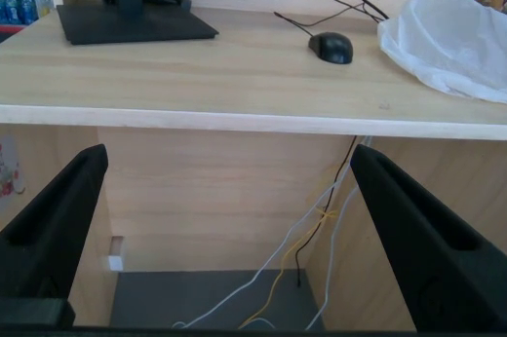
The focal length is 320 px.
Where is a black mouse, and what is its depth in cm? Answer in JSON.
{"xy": [331, 48], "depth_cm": 47.9}
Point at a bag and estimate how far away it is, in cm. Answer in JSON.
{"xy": [456, 45], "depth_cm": 40.0}
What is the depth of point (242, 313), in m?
1.168
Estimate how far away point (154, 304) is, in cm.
116.5
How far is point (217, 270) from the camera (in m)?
1.269
